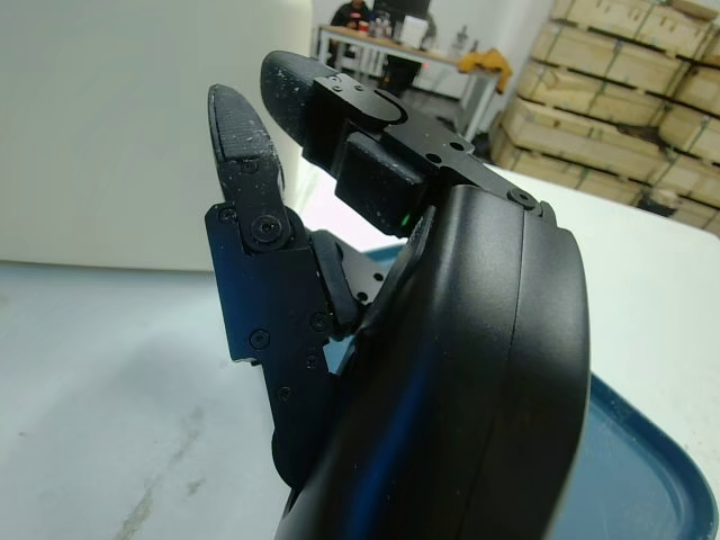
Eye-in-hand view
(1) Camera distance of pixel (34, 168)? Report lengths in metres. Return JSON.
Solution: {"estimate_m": 0.177}
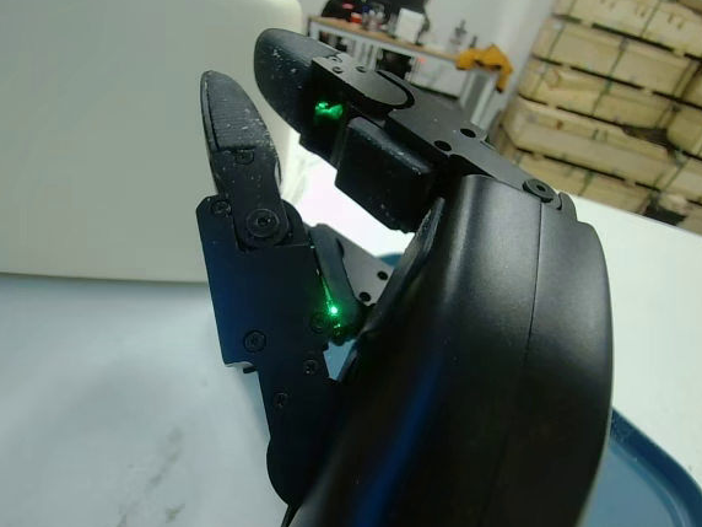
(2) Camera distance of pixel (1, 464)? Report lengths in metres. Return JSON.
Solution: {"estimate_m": 0.148}
